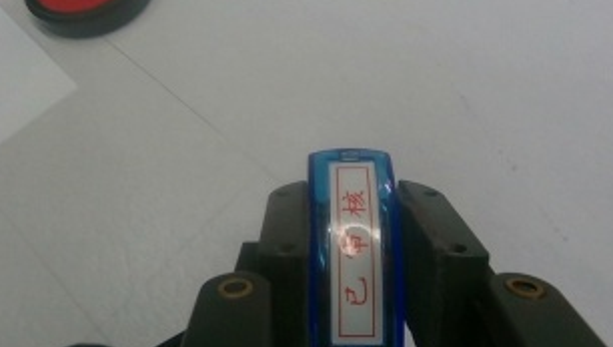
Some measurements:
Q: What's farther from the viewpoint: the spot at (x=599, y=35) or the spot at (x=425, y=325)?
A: the spot at (x=599, y=35)
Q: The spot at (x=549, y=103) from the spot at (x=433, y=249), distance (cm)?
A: 15.6 cm
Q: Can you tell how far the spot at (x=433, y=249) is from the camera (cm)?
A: 7.5 cm
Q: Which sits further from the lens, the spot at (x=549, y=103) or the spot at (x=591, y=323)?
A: the spot at (x=549, y=103)
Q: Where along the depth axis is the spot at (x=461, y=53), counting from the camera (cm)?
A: 21.2 cm
